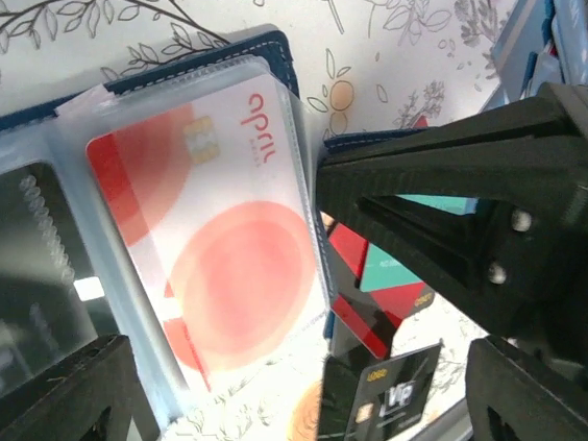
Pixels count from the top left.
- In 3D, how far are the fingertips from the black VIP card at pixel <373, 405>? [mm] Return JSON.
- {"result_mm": 163}
